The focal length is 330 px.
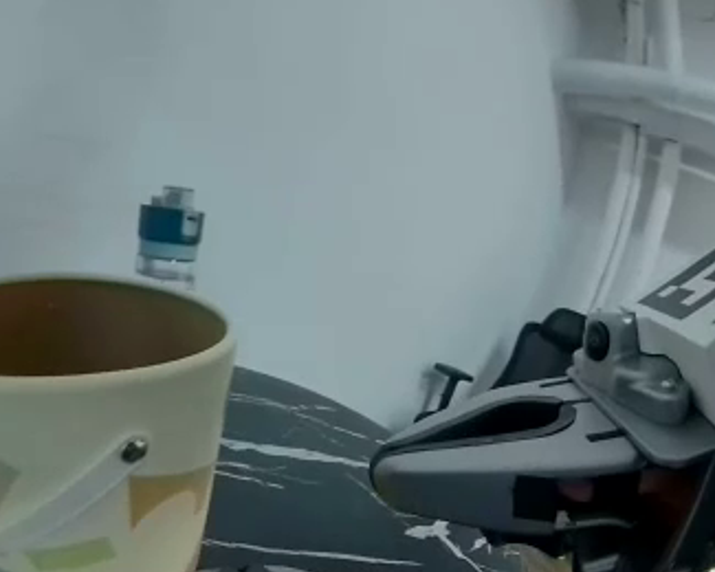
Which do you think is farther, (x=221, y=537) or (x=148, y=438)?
(x=221, y=537)

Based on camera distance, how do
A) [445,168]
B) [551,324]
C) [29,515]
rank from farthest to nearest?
[551,324] > [445,168] > [29,515]

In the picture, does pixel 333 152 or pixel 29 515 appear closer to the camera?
pixel 29 515

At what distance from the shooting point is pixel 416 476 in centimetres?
11.7

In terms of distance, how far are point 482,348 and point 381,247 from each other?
35.46 inches

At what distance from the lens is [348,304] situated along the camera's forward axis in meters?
0.95

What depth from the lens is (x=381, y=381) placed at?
1.15m

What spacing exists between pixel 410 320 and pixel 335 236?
443mm

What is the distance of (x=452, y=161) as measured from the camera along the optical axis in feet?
3.61

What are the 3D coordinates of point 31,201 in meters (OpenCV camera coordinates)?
(-0.490, -0.183, 0.387)

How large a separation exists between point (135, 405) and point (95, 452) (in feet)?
0.07

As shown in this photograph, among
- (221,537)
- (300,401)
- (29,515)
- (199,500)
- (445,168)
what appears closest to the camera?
(29,515)

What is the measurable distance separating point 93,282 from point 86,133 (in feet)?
1.40

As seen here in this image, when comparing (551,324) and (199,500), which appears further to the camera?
(551,324)

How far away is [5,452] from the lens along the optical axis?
0.05m

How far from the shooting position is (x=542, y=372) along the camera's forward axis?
147.2 centimetres

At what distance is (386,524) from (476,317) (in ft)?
4.17

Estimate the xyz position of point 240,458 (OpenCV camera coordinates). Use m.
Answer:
(-0.119, 0.183, 0.307)

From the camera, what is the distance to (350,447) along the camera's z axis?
0.41 meters

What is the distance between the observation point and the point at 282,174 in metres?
0.72

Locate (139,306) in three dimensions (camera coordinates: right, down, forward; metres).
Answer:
(-0.153, 0.007, 0.207)

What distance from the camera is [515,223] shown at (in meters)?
1.50

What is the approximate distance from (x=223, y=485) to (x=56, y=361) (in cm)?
19.4
